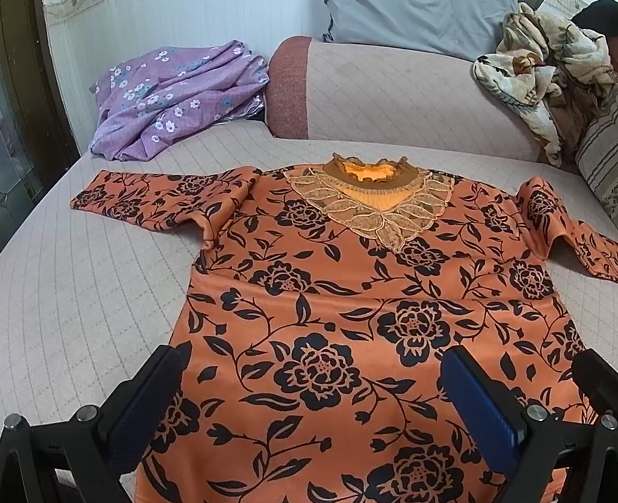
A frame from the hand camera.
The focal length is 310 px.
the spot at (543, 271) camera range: 0.340 meters
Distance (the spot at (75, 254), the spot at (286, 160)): 0.413 meters
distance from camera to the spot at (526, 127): 0.585 meters
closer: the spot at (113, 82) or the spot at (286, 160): the spot at (286, 160)
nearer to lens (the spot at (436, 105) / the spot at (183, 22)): the spot at (436, 105)
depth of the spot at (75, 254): 0.380 meters
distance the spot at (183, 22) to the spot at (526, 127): 1.046 meters
